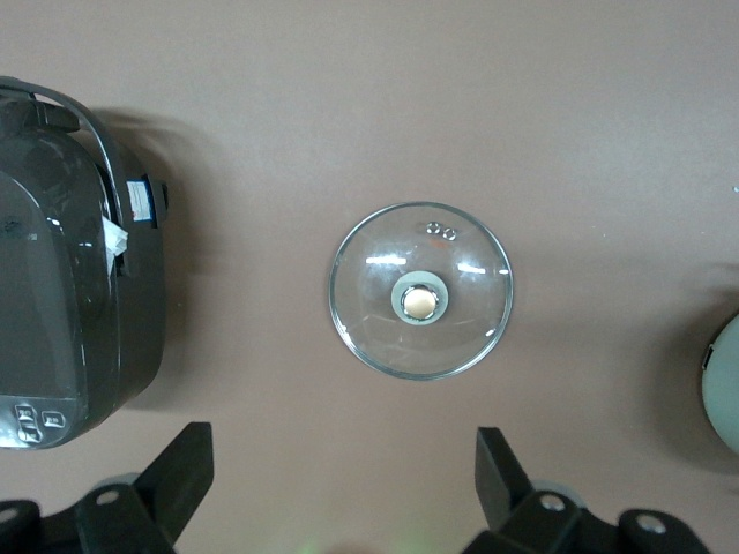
> By how much does the camera's distance to the spot at (239, 104) exceed its distance to the large black rice cooker at (69, 266) in inches? Use a full sentence.
Along the optical axis, the spot at (239, 104) lies beyond the large black rice cooker at (69, 266) by 5.1 inches.
> Which one is closer up, the spot at (430, 462) or the spot at (594, 53)? Use a full sentence.
Depth-wise, of the spot at (430, 462) and the spot at (594, 53), the nearer is the spot at (594, 53).
> the depth at the spot at (308, 409) in inches? Use a full sentence.
In this image, the depth of the spot at (308, 409) is roughly 25.1 inches.
> Is the spot at (379, 268) more than 50 inches from where the picture was taken? Yes or no?
no
> What's the distance to the spot at (181, 306) from the camera position in inches? Use a full sentence.
The distance between the lens and the spot at (181, 306) is 24.5 inches.
> How much distance lies between the spot at (379, 268) and the large black rice cooker at (69, 266), point to point in inches? Use a full sentence.
The spot at (379, 268) and the large black rice cooker at (69, 266) are 13.5 inches apart.
